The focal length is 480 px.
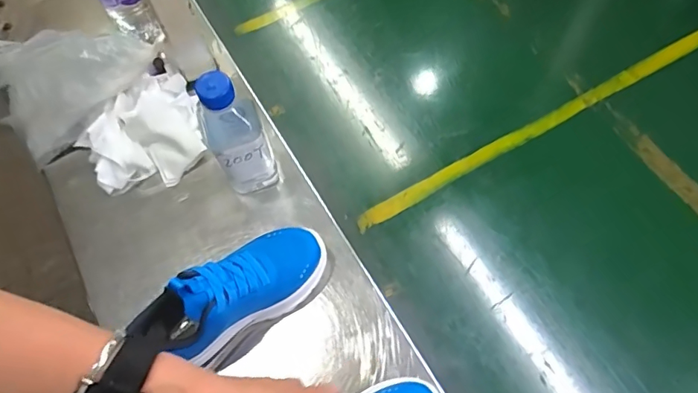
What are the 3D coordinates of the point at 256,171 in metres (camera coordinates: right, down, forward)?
(-0.099, -0.027, 0.517)

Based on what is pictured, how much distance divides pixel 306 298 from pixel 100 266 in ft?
0.78

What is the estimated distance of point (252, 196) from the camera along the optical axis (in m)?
0.55

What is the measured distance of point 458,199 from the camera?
56.9 cm

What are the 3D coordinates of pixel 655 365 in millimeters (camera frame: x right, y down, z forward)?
(308, 171, 487)

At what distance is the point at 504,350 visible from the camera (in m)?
0.50

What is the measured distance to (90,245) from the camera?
53.8 cm

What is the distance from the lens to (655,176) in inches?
22.39

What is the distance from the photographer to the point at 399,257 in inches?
21.39

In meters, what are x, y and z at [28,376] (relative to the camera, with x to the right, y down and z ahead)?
(-0.183, 0.103, 0.277)

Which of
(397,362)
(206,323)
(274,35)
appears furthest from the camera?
(274,35)

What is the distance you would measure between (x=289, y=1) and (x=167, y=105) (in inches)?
10.19

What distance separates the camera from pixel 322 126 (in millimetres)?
620

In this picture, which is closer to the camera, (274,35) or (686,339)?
(686,339)

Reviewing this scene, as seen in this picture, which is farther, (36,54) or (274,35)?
(274,35)

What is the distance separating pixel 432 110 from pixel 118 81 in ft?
1.29

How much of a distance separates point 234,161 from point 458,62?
0.39 meters

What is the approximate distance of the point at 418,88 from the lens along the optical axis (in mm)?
654

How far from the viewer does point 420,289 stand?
52.6cm

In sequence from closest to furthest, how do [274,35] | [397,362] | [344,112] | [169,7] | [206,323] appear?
1. [206,323]
2. [397,362]
3. [169,7]
4. [344,112]
5. [274,35]

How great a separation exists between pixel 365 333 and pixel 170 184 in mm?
283

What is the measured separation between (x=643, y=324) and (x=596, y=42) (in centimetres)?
76.4
